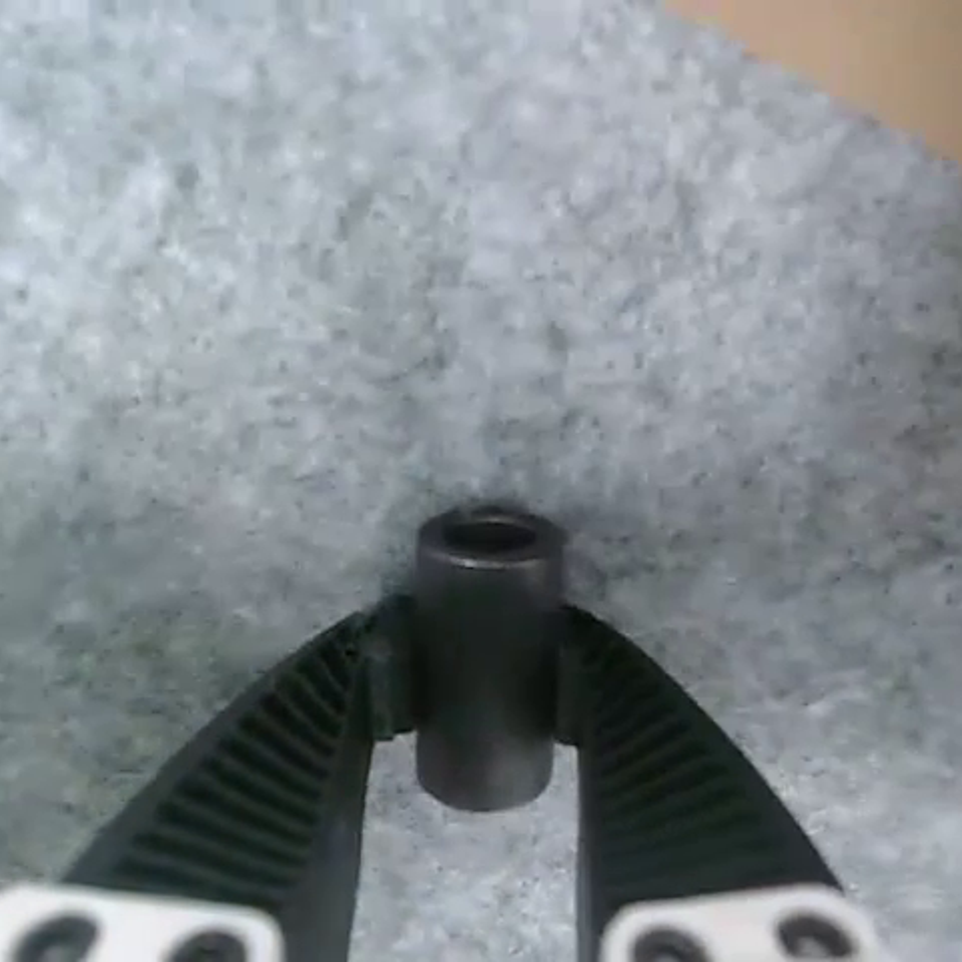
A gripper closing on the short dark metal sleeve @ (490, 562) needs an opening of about 0.017 meters.
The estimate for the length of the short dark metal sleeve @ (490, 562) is 0.037 meters.
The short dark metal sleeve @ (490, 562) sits 0.101 meters from the camera.
